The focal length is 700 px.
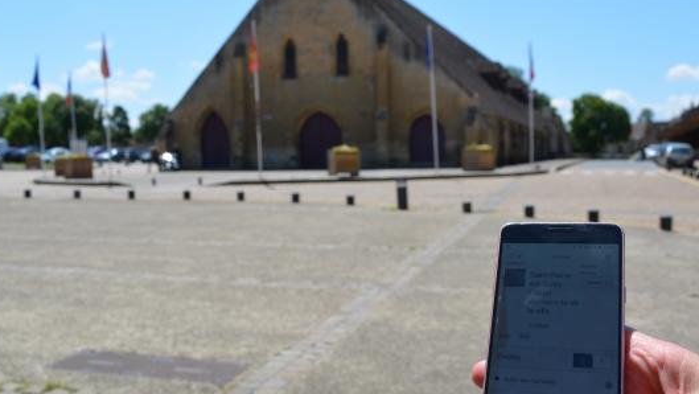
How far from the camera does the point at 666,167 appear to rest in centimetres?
4214

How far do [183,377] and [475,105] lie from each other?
37.4 meters

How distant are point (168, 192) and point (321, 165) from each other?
21.5 m

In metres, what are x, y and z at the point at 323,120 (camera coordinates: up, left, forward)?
(5.04, 1.75, 46.35)

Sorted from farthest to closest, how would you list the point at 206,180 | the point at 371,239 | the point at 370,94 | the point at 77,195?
the point at 370,94 > the point at 206,180 > the point at 77,195 > the point at 371,239

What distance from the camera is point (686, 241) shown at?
36.6 feet

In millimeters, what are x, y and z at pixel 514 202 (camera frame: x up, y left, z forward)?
(-158, -4418, 18662)

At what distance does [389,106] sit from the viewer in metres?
44.0

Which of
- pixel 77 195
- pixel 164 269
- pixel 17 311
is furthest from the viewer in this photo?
pixel 77 195

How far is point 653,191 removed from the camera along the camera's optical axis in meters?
22.6

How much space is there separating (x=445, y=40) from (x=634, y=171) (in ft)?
85.9

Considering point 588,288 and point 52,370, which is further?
point 52,370

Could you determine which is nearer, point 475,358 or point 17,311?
point 475,358

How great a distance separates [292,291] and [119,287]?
2.10 metres

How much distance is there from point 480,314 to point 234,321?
7.77 feet

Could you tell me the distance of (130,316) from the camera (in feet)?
22.8

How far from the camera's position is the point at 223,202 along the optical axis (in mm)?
19570

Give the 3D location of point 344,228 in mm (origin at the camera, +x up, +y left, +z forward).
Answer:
(-601, 102, 13599)

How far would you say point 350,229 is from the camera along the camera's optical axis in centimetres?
1339

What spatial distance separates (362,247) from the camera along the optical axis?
1108 centimetres

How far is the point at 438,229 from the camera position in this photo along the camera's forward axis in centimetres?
1323

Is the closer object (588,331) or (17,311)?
(588,331)

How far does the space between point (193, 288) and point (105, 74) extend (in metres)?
27.1
